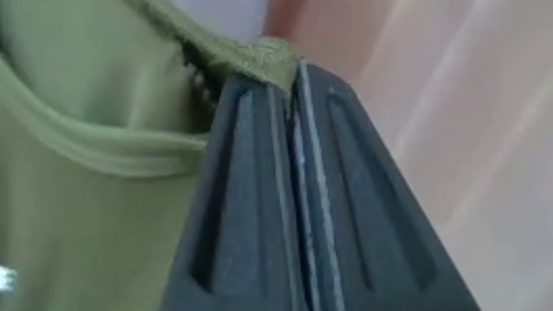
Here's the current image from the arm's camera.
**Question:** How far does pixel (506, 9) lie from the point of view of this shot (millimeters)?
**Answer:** 719 millimeters

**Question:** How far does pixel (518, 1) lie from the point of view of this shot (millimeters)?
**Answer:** 709 millimeters

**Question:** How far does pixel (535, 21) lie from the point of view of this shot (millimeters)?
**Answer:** 713 millimeters

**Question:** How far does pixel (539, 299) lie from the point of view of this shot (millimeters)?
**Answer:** 878 millimeters

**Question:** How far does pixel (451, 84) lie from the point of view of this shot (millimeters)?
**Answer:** 789 millimeters

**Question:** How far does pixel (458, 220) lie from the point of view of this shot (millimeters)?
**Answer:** 874 millimeters

